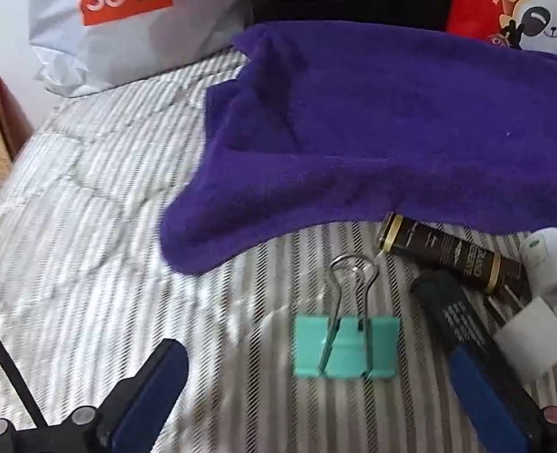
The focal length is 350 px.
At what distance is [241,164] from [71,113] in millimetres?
257

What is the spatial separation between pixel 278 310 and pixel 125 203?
0.122 m

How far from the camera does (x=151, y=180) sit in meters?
0.214

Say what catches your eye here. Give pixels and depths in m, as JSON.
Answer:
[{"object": "black stick", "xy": [454, 313], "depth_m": 0.130}, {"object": "white roll", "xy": [552, 265], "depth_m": 0.123}, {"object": "dark gold-banded tube", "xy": [448, 254], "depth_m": 0.149}, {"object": "teal binder clip", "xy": [346, 352], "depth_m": 0.126}, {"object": "white charger cube", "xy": [533, 335], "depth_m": 0.105}, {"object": "purple towel", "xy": [426, 139], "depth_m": 0.210}]

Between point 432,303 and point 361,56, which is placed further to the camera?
point 361,56

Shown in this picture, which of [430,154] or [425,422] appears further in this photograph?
[430,154]

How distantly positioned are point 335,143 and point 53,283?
0.632 feet

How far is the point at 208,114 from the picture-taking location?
0.190m

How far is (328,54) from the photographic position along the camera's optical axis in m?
0.279

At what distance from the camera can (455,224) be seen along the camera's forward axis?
0.552 feet

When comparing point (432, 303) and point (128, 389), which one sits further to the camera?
point (432, 303)

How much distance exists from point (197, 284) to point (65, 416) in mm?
97

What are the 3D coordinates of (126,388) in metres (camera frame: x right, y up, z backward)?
(-0.043, -0.044, -0.081)

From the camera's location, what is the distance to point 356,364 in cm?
12.5

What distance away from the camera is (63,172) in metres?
0.234

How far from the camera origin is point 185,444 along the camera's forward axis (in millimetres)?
116

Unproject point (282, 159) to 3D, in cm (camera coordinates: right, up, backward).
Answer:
(0.2, 3.1, -15.7)

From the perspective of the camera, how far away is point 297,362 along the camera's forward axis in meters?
0.128
